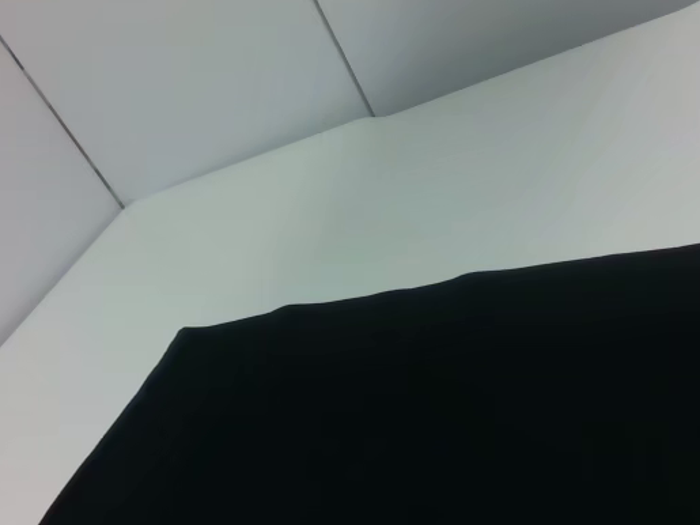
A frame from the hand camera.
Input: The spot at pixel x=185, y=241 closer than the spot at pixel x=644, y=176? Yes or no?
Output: No.
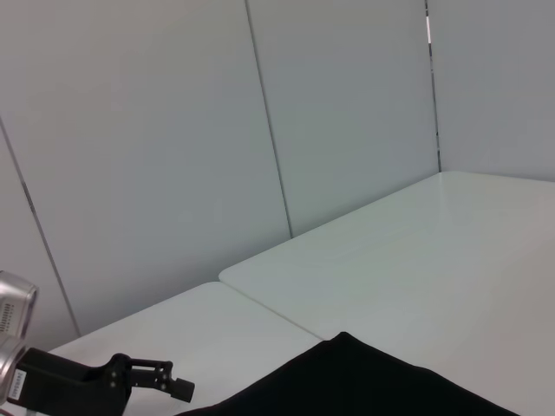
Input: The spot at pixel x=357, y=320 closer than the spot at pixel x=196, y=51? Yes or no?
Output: Yes.
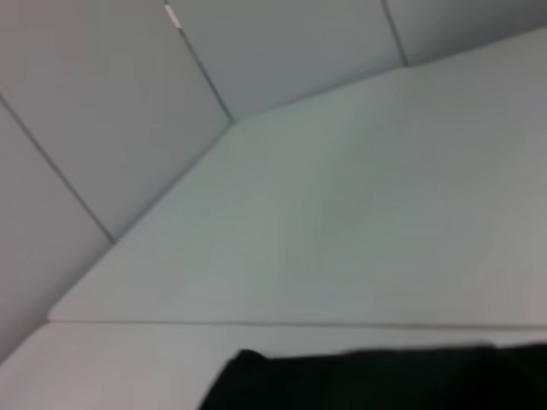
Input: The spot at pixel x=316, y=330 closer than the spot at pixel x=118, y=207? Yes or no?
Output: Yes.
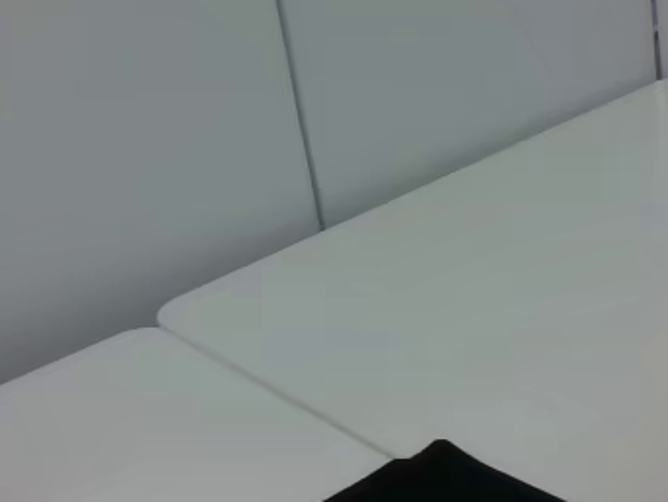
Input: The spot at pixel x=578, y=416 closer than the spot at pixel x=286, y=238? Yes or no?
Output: Yes.
